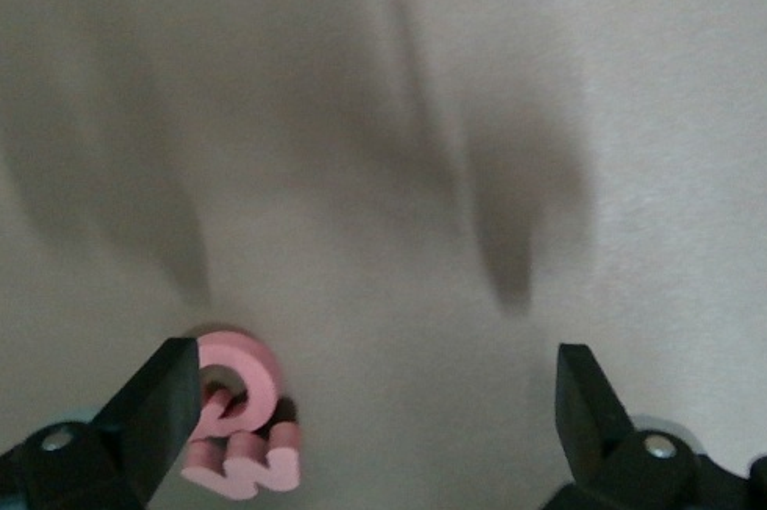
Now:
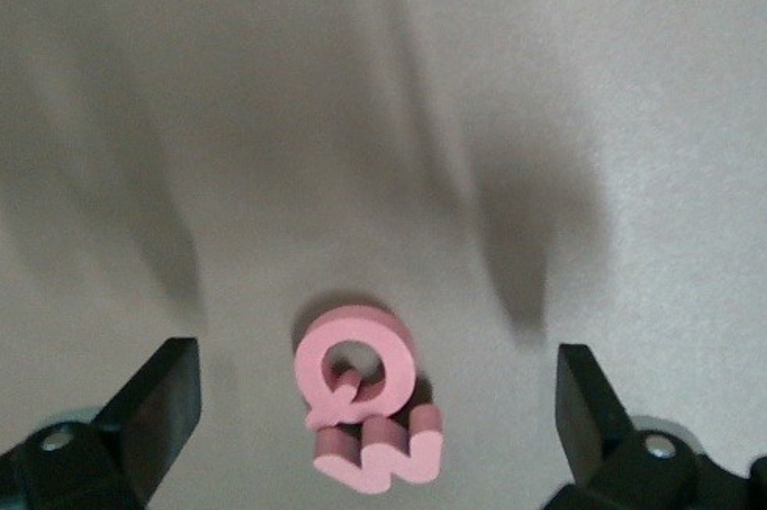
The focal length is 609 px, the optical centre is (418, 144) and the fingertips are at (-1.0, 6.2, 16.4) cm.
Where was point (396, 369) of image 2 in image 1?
[261, 392]
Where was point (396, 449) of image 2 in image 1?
[256, 462]
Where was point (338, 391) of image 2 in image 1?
[207, 409]
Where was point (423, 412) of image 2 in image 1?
[281, 429]
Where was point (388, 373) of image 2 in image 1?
[252, 395]
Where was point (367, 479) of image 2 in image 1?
[233, 487]
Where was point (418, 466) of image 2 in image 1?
[279, 477]
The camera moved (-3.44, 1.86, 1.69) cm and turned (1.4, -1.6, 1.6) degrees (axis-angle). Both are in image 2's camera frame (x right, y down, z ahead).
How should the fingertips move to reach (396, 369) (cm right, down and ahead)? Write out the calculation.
In image 1: (261, 392)
Lens distortion: small
Without the rotation = (261, 392) rotated by (-1.4, 1.6, -1.6) degrees = (285, 412)
Parallax in x = 285 - 396 = -111 px
Pixels from centre = 285 - 418 = -133 px
Depth = (focal length × move right - pixels from centre × move ahead) / parallax = (609 × (-3.44) - (-133) × 1.69) / (-111) = (-2094.96 - (-224.77)) / (-111) = -1870.19 / (-111) = 16.8 cm
Right of the camera = (x - centre x) × depth / focal length = (396 - 418) × 16.8 / 609 = -0.6 cm
Down from the camera = (y - centre y) × depth / focal length = (369 - 144) × 16.8 / 609 = 6.2 cm
From the fingertips = (right, down, depth) - fingertips = (-0.6, 6.2, 16.8) - (-1.0, 6.2, 16.4) = (0.4, 0.0, 0.4) cm
Between the fingers? yes
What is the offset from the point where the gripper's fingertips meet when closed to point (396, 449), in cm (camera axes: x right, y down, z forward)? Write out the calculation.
In image 1: (256, 462)
Lens distortion: small
Without the rotation = (256, 462) rotated by (-1.4, 1.6, -1.6) degrees = (281, 483)
Parallax in x = 281 - 396 = -115 px
Pixels from centre = 281 - 418 = -137 px
Depth = (focal length × move right - pixels from centre × move ahead) / parallax = (609 × (-3.44) - (-137) × 1.69) / (-115) = (-2094.96 - (-231.53)) / (-115) = -1863.43 / (-115) = 16.2 cm
Right of the camera = (x - centre x) × depth / focal length = (396 - 418) × 16.2 / 609 = -0.6 cm
Down from the camera = (y - centre y) × depth / focal length = (449 - 144) × 16.2 / 609 = 8.1 cm
From the fingertips = (right, down, depth) - fingertips = (-0.6, 8.1, 16.2) - (-1.0, 6.2, 16.4) = (0.4, 1.9, -0.2) cm
Between the fingers? no
